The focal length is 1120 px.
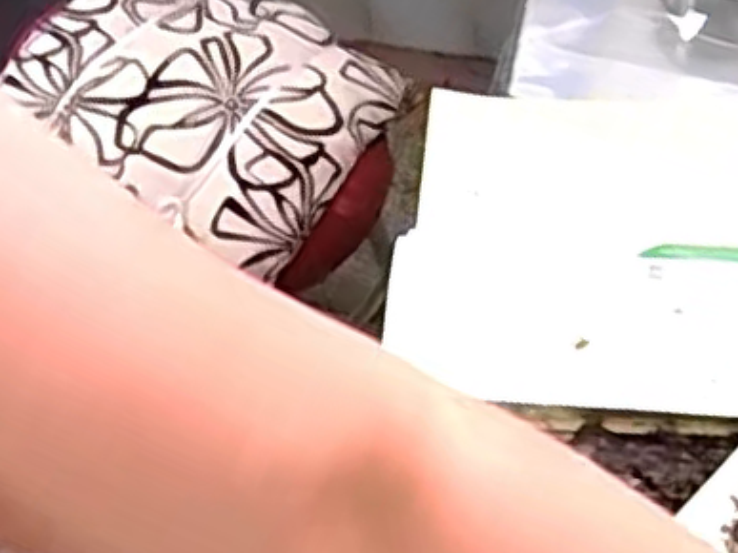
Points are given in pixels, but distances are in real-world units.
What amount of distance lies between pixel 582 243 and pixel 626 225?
0.122 feet

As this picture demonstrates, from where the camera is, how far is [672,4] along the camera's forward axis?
101.1 cm

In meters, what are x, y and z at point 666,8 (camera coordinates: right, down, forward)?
(0.276, -0.250, 1.012)

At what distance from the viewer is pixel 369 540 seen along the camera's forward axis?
0.308 metres

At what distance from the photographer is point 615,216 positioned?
0.872 m

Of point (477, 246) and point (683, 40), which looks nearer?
point (477, 246)

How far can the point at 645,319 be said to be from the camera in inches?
31.57

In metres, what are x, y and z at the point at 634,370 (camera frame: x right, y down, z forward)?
(0.187, 0.067, 0.783)

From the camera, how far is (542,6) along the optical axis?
107.3cm

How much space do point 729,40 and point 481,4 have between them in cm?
80.2

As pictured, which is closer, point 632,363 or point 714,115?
point 632,363

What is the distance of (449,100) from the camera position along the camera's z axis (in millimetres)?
983

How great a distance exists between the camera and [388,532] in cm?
30.9

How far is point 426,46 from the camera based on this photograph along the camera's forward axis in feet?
6.233

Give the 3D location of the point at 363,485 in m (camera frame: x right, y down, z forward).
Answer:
(-0.001, 0.056, 0.308)

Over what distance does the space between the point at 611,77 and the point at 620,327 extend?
12.16 inches

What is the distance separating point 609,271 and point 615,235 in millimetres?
38

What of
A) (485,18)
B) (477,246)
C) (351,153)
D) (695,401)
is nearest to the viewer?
(695,401)

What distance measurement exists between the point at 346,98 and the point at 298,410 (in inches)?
35.83

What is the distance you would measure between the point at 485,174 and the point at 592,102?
13.1 centimetres

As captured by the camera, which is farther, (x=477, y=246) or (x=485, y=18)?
(x=485, y=18)

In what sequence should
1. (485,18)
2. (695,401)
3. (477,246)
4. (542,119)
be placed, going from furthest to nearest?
(485,18) > (542,119) > (477,246) > (695,401)

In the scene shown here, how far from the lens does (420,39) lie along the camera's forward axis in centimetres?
190.2
